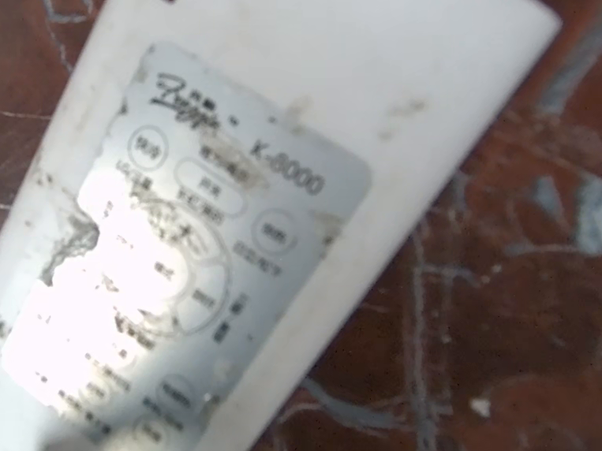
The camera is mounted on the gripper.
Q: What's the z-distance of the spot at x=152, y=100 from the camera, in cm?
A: 7.5
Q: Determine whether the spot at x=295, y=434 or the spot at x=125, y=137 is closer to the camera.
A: spot at x=125, y=137
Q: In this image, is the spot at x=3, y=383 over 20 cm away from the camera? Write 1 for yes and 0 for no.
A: 0
